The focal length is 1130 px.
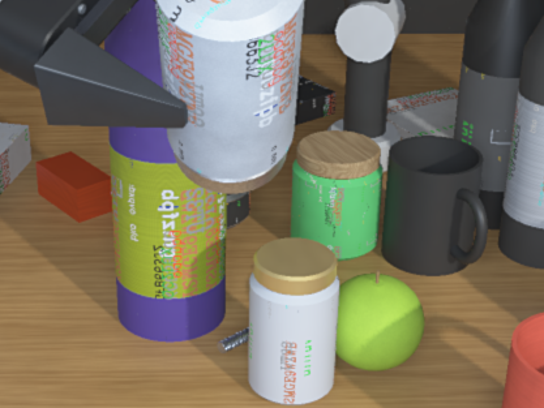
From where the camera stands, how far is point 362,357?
32.65 inches

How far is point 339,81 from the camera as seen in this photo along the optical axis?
4.537 feet

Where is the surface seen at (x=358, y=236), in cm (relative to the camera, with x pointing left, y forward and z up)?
(-7.5, 98.8, -2.8)

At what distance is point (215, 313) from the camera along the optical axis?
897mm

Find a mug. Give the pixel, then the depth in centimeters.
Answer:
(433, 206), 95.1 centimeters

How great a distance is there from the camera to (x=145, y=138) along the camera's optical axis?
806 millimetres

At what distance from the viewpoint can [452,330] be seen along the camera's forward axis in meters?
0.91

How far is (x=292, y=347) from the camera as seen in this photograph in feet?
2.58

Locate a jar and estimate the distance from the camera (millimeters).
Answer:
(337,192), 963 millimeters

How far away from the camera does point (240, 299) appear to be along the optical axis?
3.094ft

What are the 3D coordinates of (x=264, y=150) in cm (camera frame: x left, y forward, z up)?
(0.4, 56.3, 2.7)

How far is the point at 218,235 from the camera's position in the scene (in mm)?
868

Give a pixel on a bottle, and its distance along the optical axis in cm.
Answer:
(501, 47), 97.8 cm
